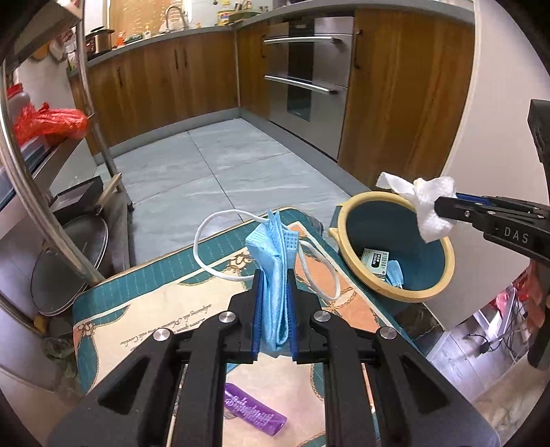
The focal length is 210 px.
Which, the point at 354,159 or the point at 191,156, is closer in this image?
the point at 354,159

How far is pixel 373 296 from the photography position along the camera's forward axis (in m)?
0.290

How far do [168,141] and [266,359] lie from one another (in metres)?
1.497

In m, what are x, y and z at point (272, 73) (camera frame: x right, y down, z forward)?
(-0.003, -0.817, 0.926)

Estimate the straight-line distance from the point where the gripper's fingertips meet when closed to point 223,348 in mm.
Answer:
67

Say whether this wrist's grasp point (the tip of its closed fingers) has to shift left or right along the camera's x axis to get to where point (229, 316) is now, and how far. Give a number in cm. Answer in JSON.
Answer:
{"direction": "left", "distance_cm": 1.7}

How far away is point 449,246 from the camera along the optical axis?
316 millimetres

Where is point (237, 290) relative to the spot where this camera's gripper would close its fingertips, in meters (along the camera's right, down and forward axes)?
(-0.053, 0.064, 0.180)

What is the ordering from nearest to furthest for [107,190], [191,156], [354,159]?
[107,190] → [354,159] → [191,156]

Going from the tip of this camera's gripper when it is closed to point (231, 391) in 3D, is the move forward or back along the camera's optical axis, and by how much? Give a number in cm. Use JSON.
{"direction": "forward", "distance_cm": 5.7}

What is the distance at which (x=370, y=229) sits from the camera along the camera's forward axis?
1.577 feet

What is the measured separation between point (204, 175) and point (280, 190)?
1.254 ft

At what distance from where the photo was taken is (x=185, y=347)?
6.7 cm

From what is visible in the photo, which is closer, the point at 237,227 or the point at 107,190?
the point at 237,227

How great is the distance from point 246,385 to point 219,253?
0.714 feet

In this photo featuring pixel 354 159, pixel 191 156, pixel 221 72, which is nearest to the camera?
pixel 354 159

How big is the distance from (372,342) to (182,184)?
985 millimetres

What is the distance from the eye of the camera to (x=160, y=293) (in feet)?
0.979

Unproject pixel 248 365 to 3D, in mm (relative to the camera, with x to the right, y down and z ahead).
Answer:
(-31, 182, 231)

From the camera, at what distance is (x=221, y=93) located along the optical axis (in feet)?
4.364

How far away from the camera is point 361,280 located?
0.984 feet

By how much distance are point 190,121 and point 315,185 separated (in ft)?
3.630

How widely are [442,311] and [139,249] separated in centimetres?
100.7

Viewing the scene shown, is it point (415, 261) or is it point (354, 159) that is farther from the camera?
point (354, 159)

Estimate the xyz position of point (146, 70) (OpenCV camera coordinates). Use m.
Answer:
(-0.831, -1.021, 0.922)

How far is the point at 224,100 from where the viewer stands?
1.385 m

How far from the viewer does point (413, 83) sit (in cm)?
37.9
